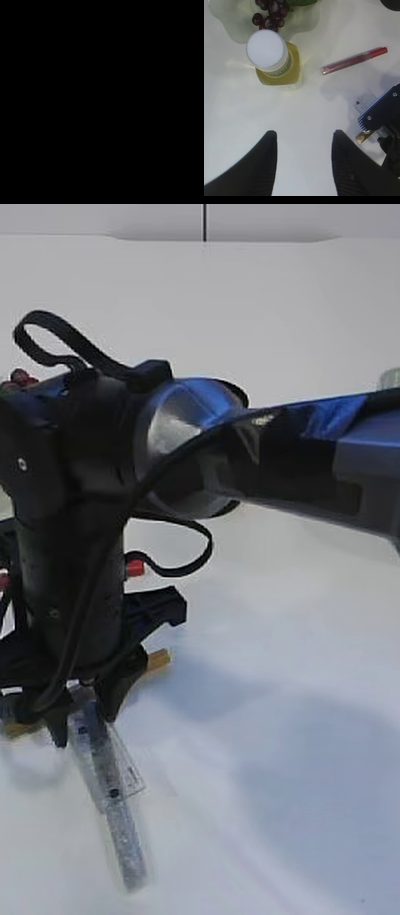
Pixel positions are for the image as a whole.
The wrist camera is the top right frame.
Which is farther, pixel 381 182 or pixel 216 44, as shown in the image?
pixel 216 44

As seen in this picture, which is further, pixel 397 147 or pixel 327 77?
pixel 327 77

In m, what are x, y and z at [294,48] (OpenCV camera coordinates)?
(-0.010, -0.067, 0.269)

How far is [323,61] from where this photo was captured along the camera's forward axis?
0.398 metres

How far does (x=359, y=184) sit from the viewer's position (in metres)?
0.072

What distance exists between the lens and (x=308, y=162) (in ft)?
1.289

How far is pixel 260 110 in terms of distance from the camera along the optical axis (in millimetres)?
399

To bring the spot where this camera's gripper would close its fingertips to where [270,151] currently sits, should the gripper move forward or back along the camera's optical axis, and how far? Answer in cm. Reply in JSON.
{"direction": "back", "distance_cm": 2.4}

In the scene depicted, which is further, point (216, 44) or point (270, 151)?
point (216, 44)

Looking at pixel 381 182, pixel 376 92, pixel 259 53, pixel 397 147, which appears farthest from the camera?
pixel 376 92

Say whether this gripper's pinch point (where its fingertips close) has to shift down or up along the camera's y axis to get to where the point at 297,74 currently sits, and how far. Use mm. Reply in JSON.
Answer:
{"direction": "up", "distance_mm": 59}

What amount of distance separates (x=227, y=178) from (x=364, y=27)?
396mm

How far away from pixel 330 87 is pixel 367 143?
13.0 centimetres

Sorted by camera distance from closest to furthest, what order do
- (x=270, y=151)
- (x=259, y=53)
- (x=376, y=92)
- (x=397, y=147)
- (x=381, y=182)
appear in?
1. (x=381, y=182)
2. (x=270, y=151)
3. (x=259, y=53)
4. (x=397, y=147)
5. (x=376, y=92)

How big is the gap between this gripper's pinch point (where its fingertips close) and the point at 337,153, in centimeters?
2.3

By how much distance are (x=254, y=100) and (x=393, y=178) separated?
35.1cm

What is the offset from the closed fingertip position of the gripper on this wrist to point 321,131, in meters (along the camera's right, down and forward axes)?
(0.036, 0.037, 0.272)

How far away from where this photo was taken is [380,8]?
0.398m

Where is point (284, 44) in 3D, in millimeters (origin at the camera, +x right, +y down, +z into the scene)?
(-17, -53, 200)

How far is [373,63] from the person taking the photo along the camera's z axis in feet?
1.294

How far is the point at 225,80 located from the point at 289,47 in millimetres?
200

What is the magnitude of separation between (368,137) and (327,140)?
0.078 metres

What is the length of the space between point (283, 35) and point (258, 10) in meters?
0.071

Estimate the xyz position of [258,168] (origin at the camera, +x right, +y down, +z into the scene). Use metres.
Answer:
(-0.017, 0.027, 0.079)

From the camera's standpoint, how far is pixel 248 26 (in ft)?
1.291

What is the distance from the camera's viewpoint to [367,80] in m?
0.394

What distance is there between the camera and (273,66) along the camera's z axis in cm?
20.0
